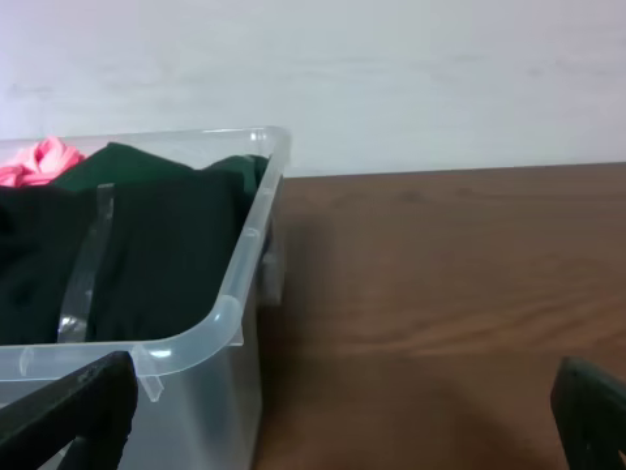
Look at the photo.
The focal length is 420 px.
Between the spot at pixel (341, 154) and the container at (244, 293), how far is it (inches)? Digits only.
17.6
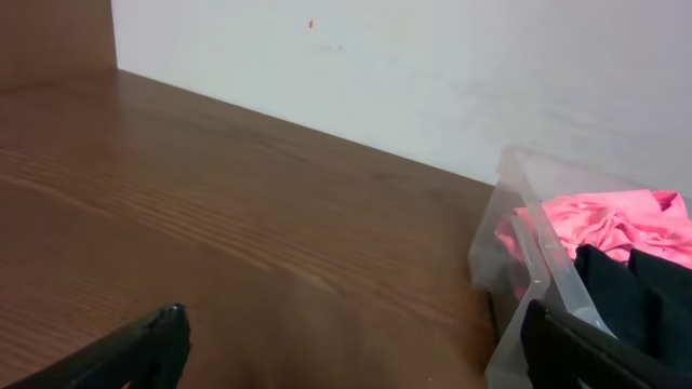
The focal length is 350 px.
Between the white wall at (433, 76) and the spot at pixel (27, 133), how far is it (inches)? Digits only.
21.7
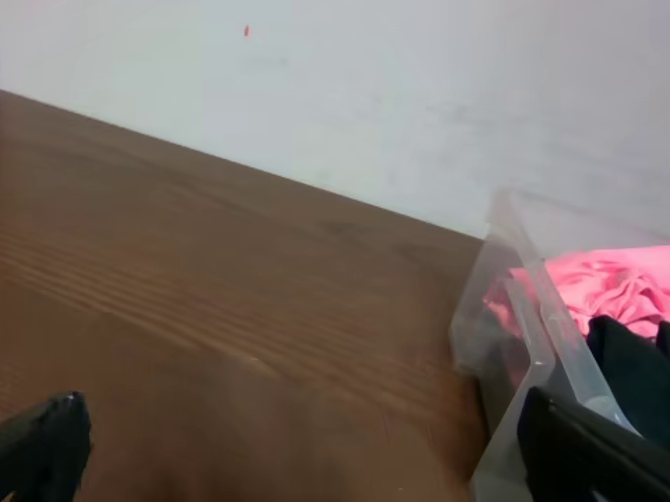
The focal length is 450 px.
Between the spot at pixel (667, 338) and the white wall at (405, 96), how far is it (inches)? Digits only.
15.5
